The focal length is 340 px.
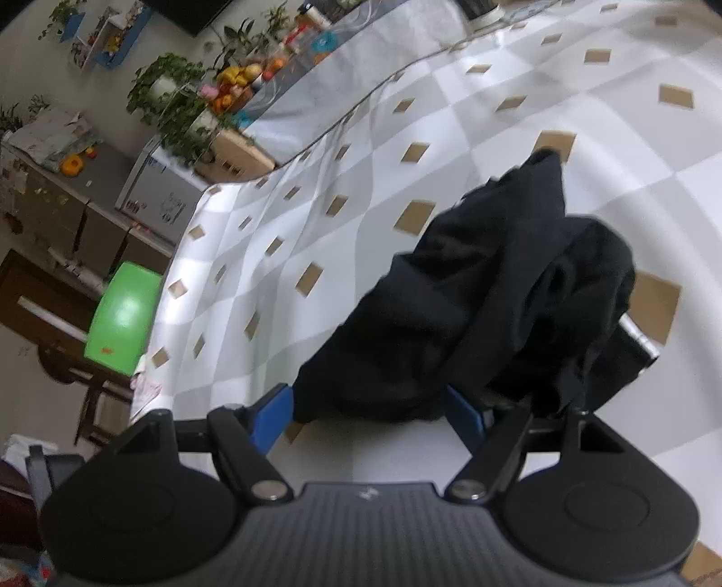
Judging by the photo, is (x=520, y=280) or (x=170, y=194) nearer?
(x=520, y=280)

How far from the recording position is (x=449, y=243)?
19.4 cm

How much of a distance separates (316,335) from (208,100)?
1753 mm

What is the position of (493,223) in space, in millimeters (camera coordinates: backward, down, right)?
(-192, -54, 76)

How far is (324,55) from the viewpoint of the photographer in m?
1.208

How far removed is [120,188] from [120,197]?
210mm

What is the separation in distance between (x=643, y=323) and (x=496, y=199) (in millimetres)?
129

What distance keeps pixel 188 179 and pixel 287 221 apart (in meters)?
1.296

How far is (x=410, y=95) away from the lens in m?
0.581

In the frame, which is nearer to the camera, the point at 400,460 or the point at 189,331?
the point at 400,460

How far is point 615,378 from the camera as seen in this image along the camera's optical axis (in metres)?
0.161

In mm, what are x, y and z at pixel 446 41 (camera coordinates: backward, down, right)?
(-1145, -1241, 353)

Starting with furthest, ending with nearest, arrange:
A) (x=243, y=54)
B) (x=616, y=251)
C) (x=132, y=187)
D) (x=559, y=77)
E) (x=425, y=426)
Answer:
1. (x=132, y=187)
2. (x=243, y=54)
3. (x=559, y=77)
4. (x=425, y=426)
5. (x=616, y=251)

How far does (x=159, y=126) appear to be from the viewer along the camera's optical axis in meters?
1.378

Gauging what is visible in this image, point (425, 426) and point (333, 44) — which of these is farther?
point (333, 44)

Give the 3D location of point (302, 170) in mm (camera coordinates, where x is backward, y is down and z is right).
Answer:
(-822, -375, -176)

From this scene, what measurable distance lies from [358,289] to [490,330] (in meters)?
0.230

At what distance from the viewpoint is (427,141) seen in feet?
1.557

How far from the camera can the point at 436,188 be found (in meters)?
0.360

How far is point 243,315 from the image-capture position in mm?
590

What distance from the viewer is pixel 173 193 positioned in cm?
159.1

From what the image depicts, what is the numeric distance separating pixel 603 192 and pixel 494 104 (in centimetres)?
29.6

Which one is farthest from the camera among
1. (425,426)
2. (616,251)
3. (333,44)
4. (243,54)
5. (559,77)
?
(243,54)
